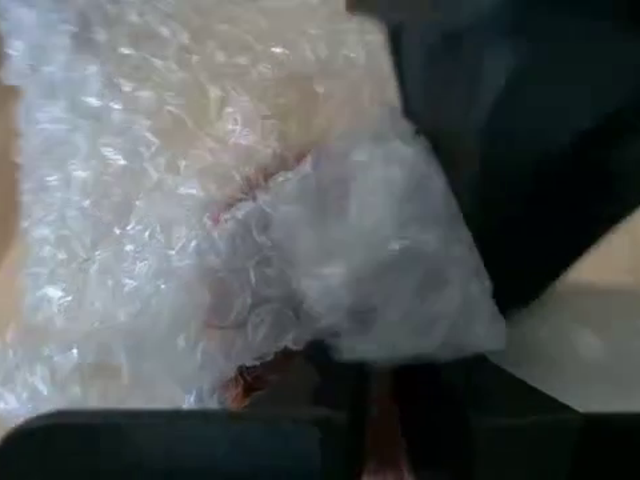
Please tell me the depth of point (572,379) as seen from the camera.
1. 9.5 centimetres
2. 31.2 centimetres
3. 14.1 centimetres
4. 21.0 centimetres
4
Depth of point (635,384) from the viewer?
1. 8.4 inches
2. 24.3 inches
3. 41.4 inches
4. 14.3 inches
1
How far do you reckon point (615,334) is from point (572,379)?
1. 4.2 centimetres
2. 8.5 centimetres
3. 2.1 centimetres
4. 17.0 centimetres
1
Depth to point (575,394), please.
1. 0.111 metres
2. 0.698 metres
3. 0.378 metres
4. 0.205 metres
4
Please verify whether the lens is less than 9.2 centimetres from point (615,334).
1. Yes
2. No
2
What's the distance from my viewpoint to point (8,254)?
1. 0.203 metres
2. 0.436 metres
1
